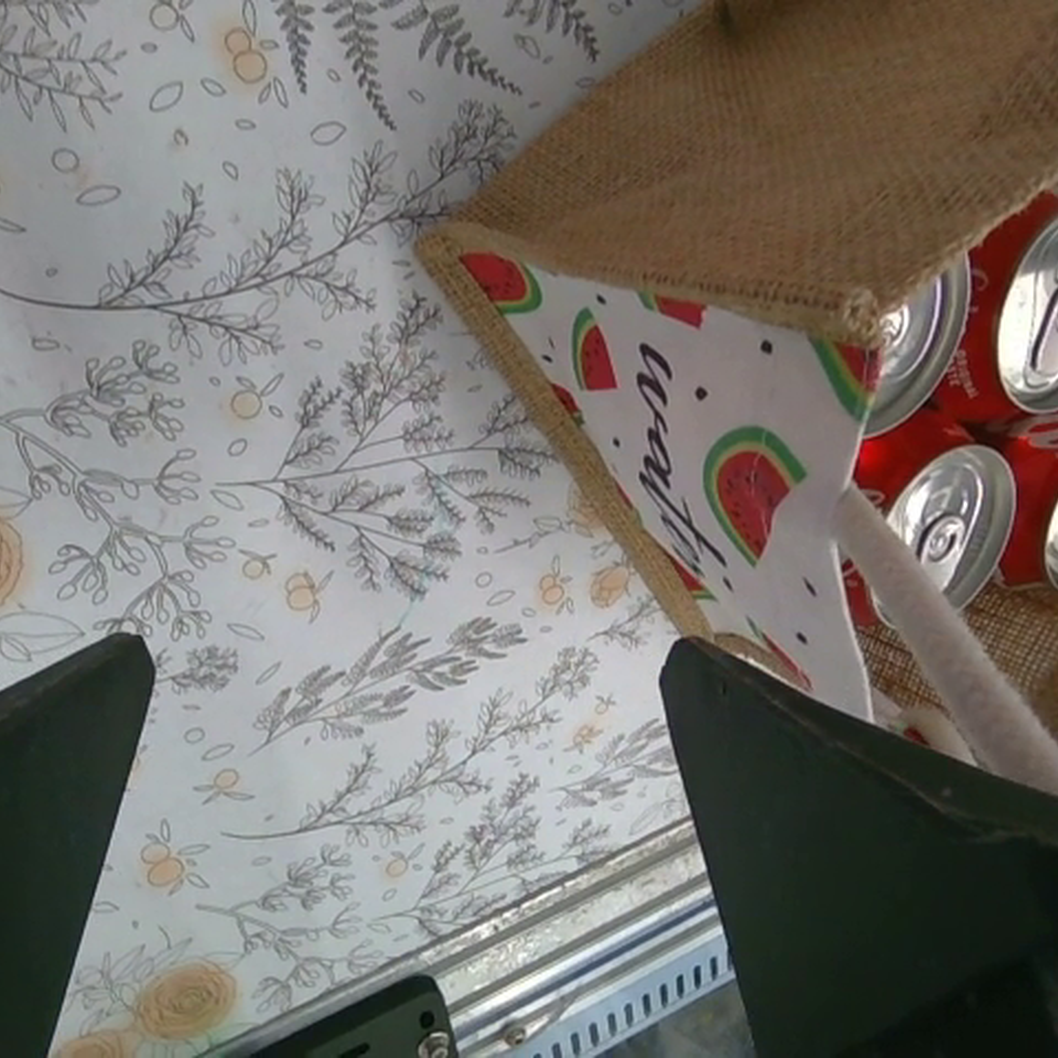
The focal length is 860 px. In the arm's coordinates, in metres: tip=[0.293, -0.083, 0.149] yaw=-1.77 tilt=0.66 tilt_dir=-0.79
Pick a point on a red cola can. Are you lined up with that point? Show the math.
Red cola can: pixel (1043, 336)
Spot straight below the gripper: (233, 465)
Gap right in the picture ≈ 0.184 m
Gap up in the picture ≈ 0.045 m
Picture right, in the arm's axes = (cos(yaw), sin(yaw)) = (cos(-1.77), sin(-1.77)) = (-0.198, -0.980)
Picture up, in the arm's axes = (-sin(yaw), cos(yaw)) = (0.980, -0.198)
Move = gap right × picture right + gap up × picture up = 0.184 × (-0.198, -0.980) + 0.045 × (0.980, -0.198) = (0.008, -0.189) m
Target = tip + move = (0.293, -0.083) + (0.008, -0.189) = (0.301, -0.272) m
Length of the move = √(0.008² + (-0.189)²) = 0.189 m
Lined up (within 0.02 m)? 0.189 ≥ 0.02, so no
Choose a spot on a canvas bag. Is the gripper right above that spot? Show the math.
Canvas bag: pixel (794, 159)
Spot straight below the gripper: (233, 465)
Gap right in the picture ≈ 0.121 m
Gap up in the picture ≈ 0.086 m
Picture right, in the arm's axes = (cos(yaw), sin(yaw)) = (cos(-1.77), sin(-1.77)) = (-0.198, -0.980)
Picture up, in the arm's axes = (-sin(yaw), cos(yaw)) = (0.980, -0.198)
Move = gap right × picture right + gap up × picture up = 0.121 × (-0.198, -0.980) + 0.086 × (0.980, -0.198) = (0.060, -0.136) m
Target = tip + move = (0.293, -0.083) + (0.060, -0.136) = (0.353, -0.219) m
Length of the move = √(0.060² + (-0.136)²) = 0.149 m
Lined up (within 0.02 m)? 0.149 ≥ 0.02, so no
